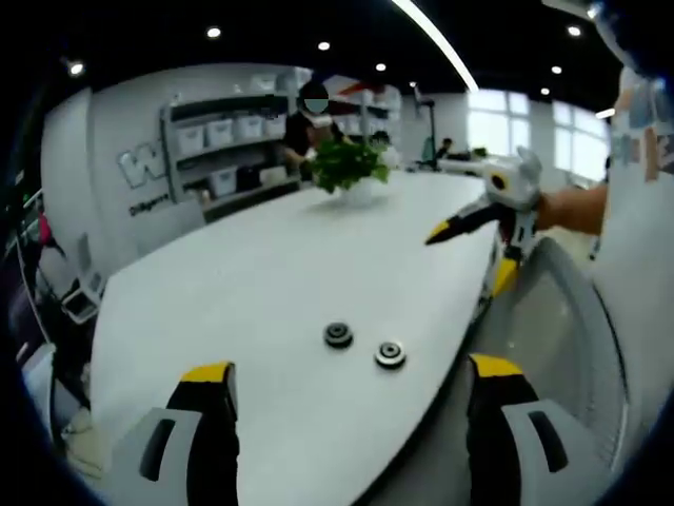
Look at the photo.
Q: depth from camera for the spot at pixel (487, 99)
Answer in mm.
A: About 3127 millimetres.
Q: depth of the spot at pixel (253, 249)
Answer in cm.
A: About 67 centimetres.
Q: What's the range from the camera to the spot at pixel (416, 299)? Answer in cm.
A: About 40 centimetres.
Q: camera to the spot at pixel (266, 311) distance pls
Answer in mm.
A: About 405 millimetres.
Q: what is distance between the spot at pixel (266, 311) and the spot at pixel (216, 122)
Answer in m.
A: About 2.10 metres.
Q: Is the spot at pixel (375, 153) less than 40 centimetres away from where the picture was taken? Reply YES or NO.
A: NO.
